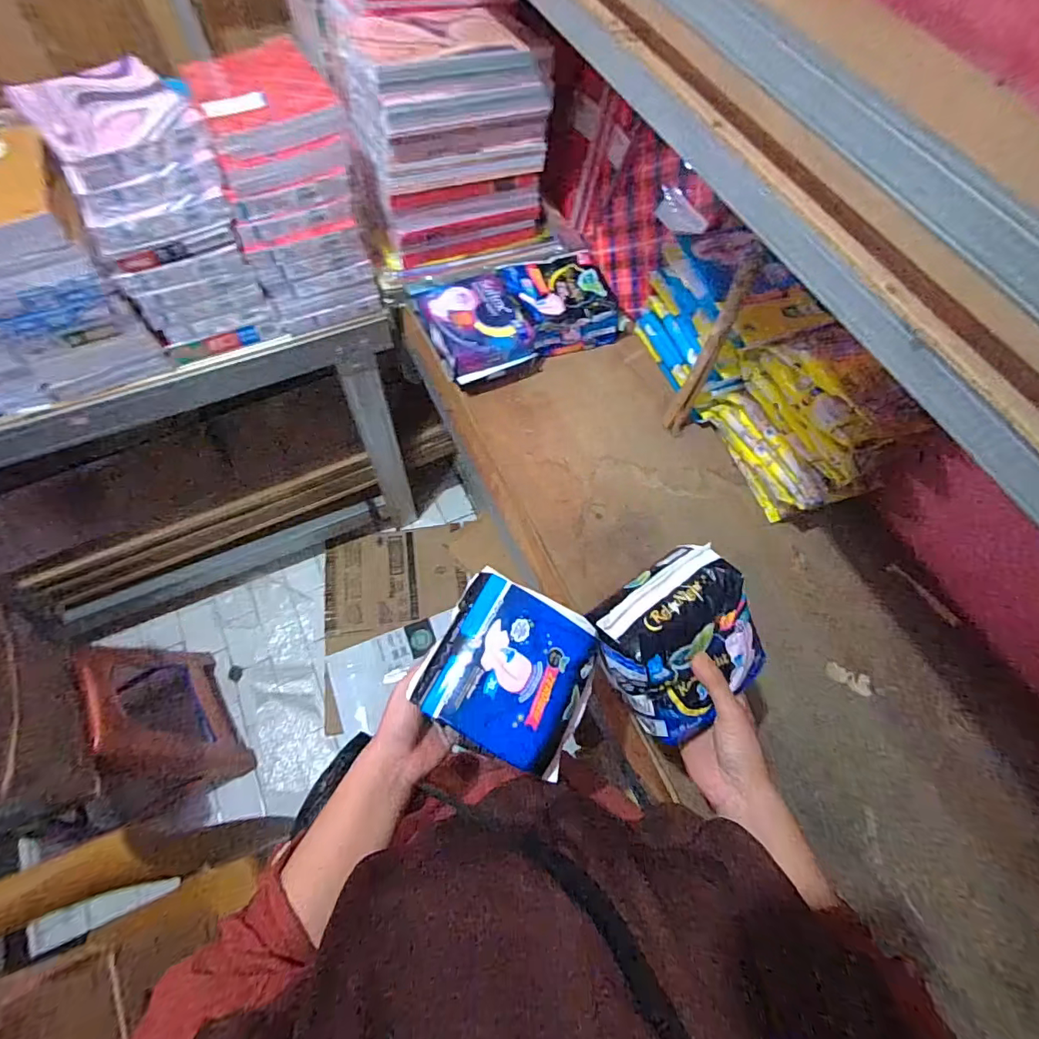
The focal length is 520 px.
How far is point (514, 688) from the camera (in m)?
0.389
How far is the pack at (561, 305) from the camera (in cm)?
89.8
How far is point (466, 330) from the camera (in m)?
0.819
